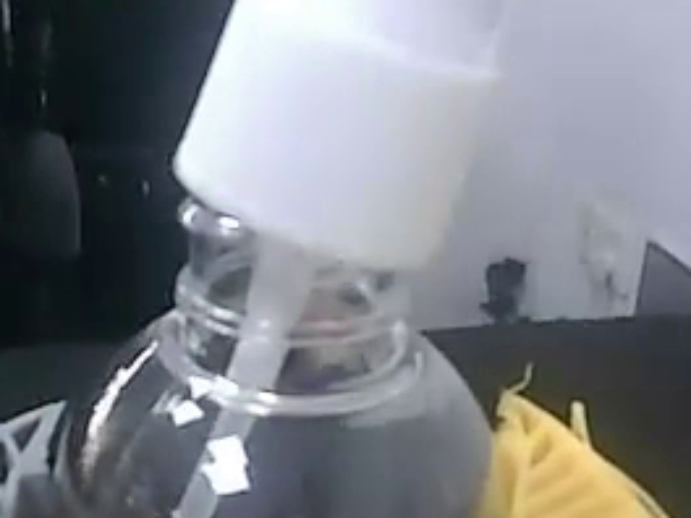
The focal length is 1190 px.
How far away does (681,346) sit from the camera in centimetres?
43.8

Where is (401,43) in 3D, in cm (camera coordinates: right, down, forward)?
(0.5, -1.8, 9.8)

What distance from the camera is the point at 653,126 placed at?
4.250 feet

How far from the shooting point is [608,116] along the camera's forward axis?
4.489 ft

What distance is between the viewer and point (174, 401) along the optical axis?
10.9 centimetres

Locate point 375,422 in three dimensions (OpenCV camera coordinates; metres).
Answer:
(0.003, 0.015, 0.110)

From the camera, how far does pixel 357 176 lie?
100mm

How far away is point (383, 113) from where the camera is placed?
99 millimetres

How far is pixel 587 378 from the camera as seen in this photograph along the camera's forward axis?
0.411m

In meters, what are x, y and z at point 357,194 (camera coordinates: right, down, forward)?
(0.001, -0.005, 0.100)

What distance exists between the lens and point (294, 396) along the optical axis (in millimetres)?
108

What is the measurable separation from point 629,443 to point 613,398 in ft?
0.088

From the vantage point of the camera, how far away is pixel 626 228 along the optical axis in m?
1.365
